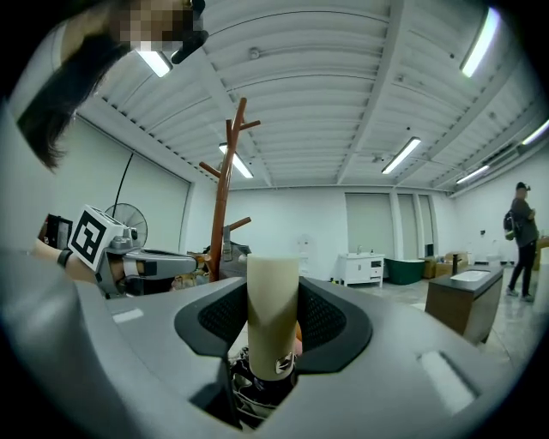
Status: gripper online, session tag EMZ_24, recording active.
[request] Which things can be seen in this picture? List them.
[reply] Gripper, pale cylinder, wooden coat stand, fan, white cabinet, green tub, boxes, ceiling lights, people
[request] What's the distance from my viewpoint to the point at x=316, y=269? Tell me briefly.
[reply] Close to 3.05m.
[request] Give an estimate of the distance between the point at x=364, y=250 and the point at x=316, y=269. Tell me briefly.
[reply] They're about 1.36m apart.
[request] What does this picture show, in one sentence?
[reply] A fisheye view from a gripper holding a pale cylinder in a white room with a wooden coat stand, a fan, some furniture and people.
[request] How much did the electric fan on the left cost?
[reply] The photo can't tell me what the fan cost.
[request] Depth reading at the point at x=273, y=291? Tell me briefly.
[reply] About 0.07m.
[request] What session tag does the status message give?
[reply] EMZ_24
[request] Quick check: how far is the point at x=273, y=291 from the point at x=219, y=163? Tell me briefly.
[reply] I'd say 3.47m.
